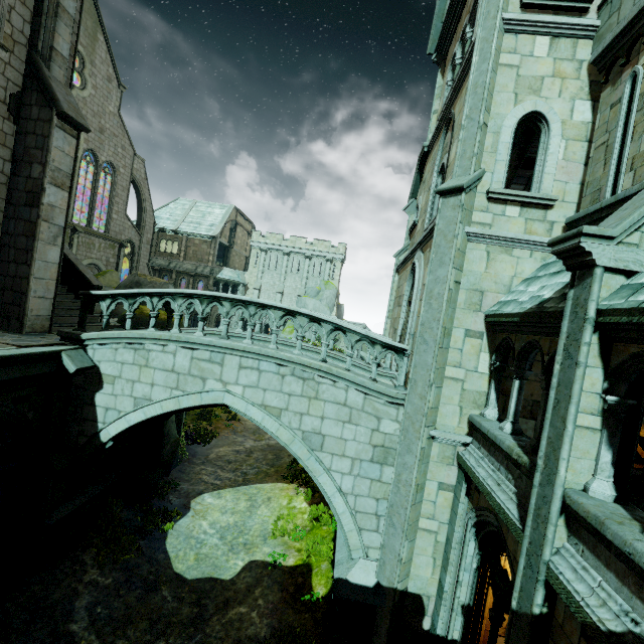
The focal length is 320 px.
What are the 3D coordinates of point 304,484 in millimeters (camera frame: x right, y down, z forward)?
(-725, 6691, 13258)

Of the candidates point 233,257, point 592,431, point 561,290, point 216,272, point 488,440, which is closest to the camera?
point 592,431

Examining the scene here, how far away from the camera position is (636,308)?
3.52 metres

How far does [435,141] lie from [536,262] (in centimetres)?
717

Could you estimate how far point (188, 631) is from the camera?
7.90m

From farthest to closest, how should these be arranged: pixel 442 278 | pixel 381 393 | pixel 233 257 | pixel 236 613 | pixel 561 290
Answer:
pixel 233 257 > pixel 236 613 > pixel 381 393 > pixel 442 278 > pixel 561 290

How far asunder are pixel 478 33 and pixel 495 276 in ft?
18.6

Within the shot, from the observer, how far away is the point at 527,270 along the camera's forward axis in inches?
291

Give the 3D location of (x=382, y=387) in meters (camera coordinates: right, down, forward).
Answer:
(1.47, 1.60, 7.80)

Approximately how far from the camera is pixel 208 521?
11523 mm

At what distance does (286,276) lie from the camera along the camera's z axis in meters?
47.0

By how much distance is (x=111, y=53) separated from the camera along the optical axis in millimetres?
28828

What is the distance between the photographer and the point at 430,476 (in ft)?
25.0

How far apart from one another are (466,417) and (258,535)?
8.39 metres

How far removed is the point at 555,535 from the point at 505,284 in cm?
504

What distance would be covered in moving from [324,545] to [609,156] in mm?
12559

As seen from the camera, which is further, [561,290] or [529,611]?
[561,290]

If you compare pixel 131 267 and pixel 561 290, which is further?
pixel 131 267

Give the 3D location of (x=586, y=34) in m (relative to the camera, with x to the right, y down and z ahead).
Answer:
(5.89, -6.41, 7.18)

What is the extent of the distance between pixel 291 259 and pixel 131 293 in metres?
39.1

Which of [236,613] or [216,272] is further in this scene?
[216,272]

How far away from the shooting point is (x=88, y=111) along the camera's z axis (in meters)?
27.7

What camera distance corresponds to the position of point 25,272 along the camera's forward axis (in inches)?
342
